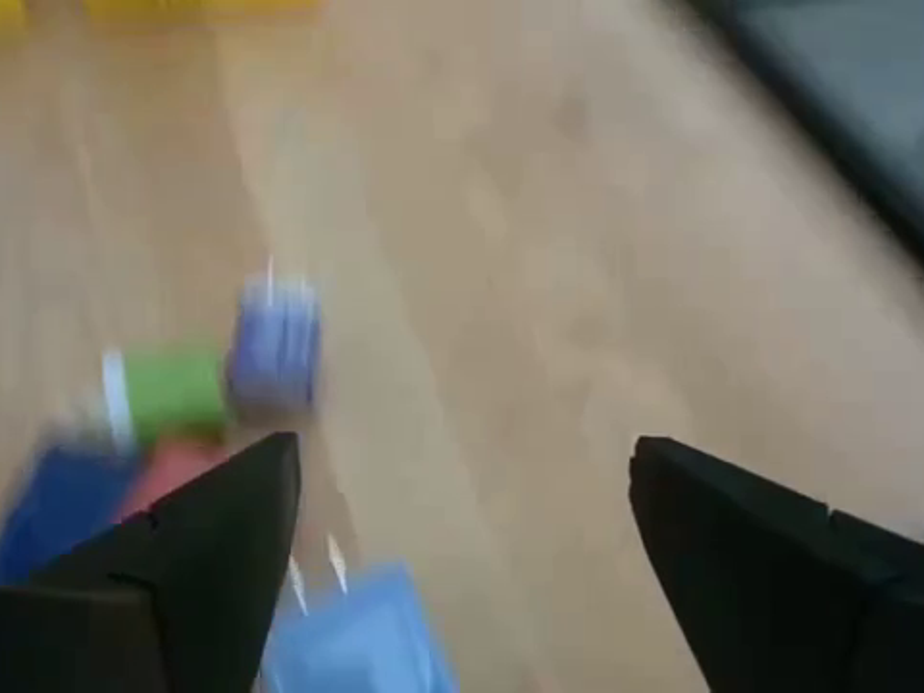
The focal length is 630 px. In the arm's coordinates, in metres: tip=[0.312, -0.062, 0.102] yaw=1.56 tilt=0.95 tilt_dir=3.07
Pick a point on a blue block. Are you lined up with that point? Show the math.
Blue block: at (357, 647)
Spot straight below the gripper: (407, 591)
Error right in the picture: about -0.016 m
Error up in the picture: about -0.021 m
Picture right, in the arm's axes = (cos(yaw), sin(yaw)) = (cos(1.56), sin(1.56)) = (0.011, 1.000)
Picture up, in the arm's axes = (-sin(yaw), cos(yaw)) = (-1.000, 0.011)
Move = error right * picture right + error up * picture up = -0.016 * (0.011, 1.000) + (-0.021) * (-1.000, 0.011) = (0.021, -0.016) m
Target = tip + move = (0.312, -0.062) + (0.021, -0.016) = (0.333, -0.078) m
Length of the move = sqrt(0.021^2 + (-0.016)^2) = 0.026 m
Lined up (within 0.02 m)? 0.026 >= 0.02, so no
